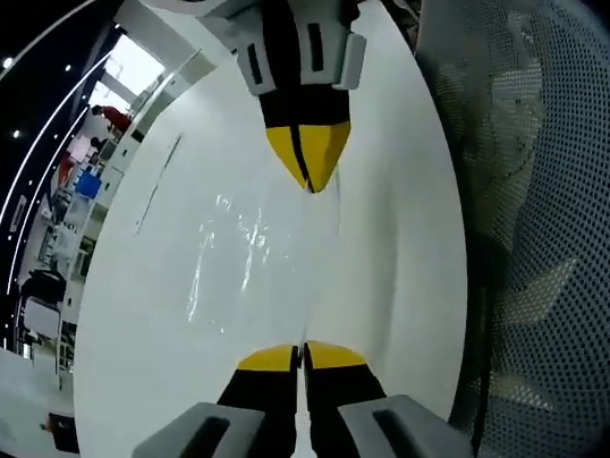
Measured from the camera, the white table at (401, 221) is 182mm away.
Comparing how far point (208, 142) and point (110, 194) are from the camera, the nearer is point (208, 142).
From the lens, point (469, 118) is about 168mm away.
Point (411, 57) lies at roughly 254mm from the camera.
